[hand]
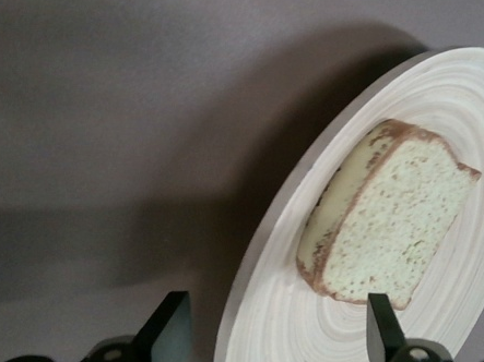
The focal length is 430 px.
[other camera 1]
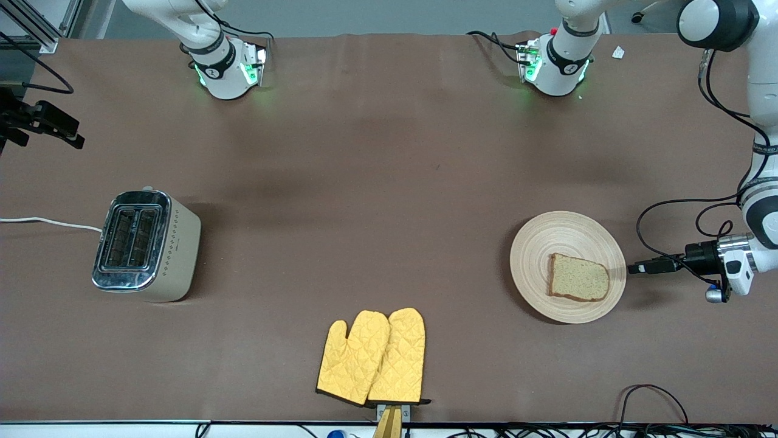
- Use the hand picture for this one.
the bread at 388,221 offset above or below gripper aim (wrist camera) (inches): 1.0 up
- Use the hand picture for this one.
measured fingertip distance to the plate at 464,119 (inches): 7.7
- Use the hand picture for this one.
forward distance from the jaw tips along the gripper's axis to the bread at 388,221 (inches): 3.0
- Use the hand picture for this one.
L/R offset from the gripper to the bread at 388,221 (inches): 2.3 to the right
